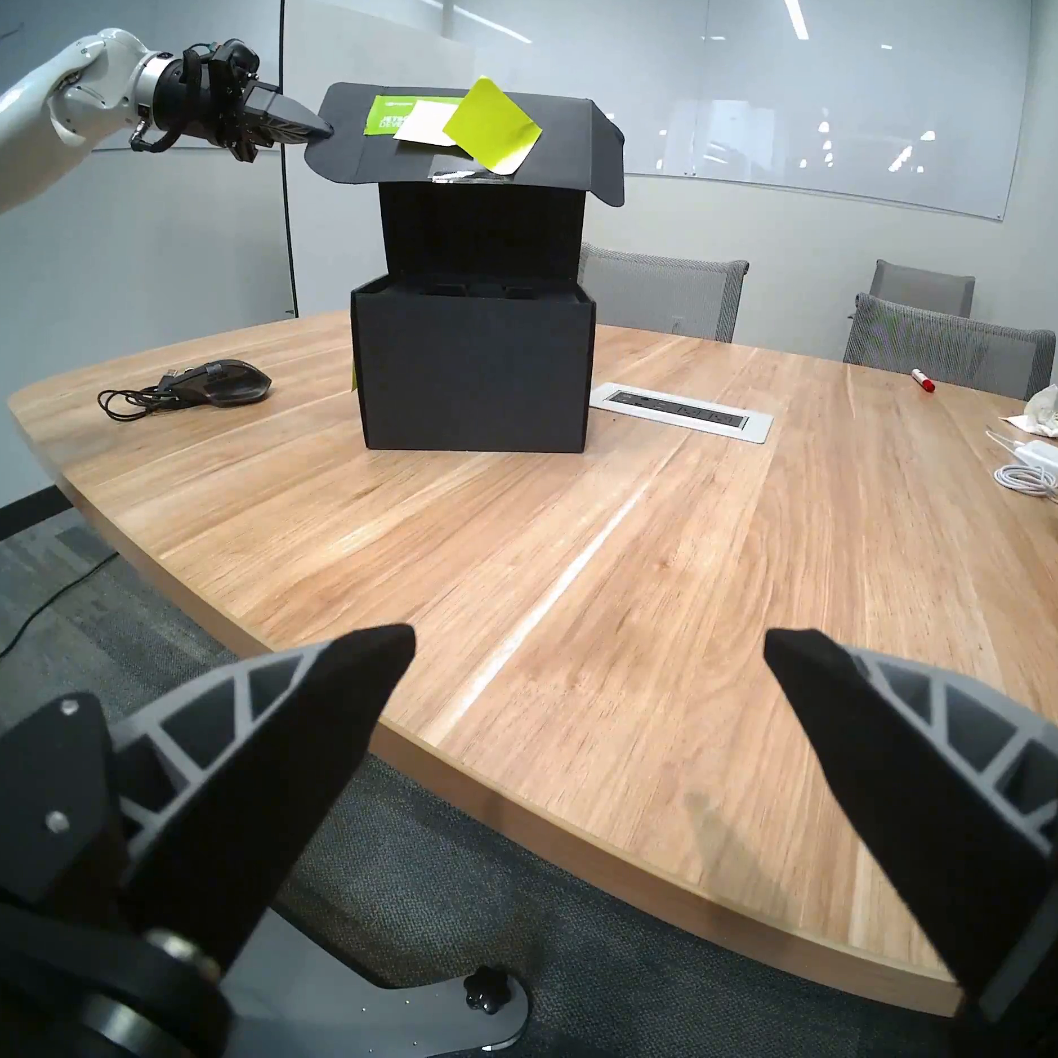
which way does the black box near (x=472, y=338) need to move to get to the black mouse? left or right?
A) right
B) left
Answer:
B
Is the width of the sticky note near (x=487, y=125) greater than 20 cm?
A) No
B) Yes
Answer:
A
which way does the sticky note move in the image to get to the black mouse, up or down?
A) down
B) up
Answer:
A
In the wrist camera image, does the sticky note need to be moved right or left to be at the black mouse?
A) left
B) right
Answer:
A
For moving the sticky note to the black box near (x=472, y=338), state the direction in the image: up or down.
A) down
B) up
Answer:
A
